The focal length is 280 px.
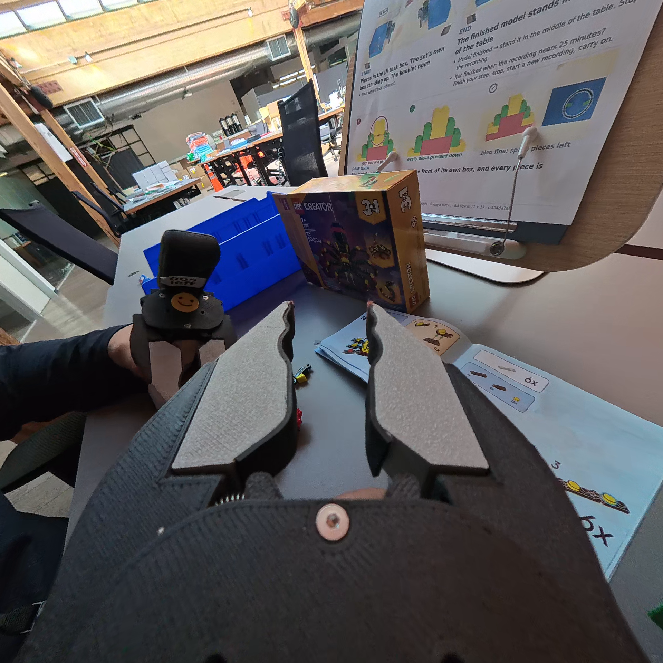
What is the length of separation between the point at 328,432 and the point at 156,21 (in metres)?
7.998

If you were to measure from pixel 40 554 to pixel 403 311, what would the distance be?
43.4cm

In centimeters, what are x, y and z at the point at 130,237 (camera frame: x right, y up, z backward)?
(-103.5, 48.4, -143.1)

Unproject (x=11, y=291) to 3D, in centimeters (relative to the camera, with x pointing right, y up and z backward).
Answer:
(-389.2, 48.1, -338.4)

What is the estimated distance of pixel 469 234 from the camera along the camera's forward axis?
0.865 ft

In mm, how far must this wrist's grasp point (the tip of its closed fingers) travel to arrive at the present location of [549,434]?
172

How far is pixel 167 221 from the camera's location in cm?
141.4

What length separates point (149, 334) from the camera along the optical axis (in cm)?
25.7

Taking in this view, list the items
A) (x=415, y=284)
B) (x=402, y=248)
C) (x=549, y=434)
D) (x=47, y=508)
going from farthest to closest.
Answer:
(x=47, y=508)
(x=415, y=284)
(x=402, y=248)
(x=549, y=434)

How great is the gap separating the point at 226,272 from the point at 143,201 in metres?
2.918

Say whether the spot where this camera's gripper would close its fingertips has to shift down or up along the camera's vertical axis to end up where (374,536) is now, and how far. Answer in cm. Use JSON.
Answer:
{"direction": "down", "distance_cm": 4.9}

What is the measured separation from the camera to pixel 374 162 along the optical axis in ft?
1.169

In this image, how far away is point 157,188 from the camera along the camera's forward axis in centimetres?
288.6

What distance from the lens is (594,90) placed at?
19.3cm

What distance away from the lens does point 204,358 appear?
0.883 ft

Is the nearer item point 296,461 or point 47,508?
point 296,461

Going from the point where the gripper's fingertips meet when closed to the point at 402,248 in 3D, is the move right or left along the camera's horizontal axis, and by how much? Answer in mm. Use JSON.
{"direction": "right", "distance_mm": 70}

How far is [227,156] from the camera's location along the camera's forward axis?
4708mm

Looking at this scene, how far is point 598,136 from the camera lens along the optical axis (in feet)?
0.640

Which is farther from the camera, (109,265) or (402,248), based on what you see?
(109,265)

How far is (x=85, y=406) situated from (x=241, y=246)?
31.1 centimetres

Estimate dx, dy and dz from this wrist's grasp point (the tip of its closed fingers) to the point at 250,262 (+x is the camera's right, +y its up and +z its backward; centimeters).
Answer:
(-12.9, 9.5, -29.1)

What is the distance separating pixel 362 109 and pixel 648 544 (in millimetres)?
461

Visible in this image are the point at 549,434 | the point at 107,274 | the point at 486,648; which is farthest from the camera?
the point at 107,274

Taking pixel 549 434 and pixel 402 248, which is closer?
pixel 549 434

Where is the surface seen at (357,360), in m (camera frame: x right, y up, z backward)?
(0.026, -0.028, -0.270)

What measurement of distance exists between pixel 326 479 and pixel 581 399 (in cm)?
19.2
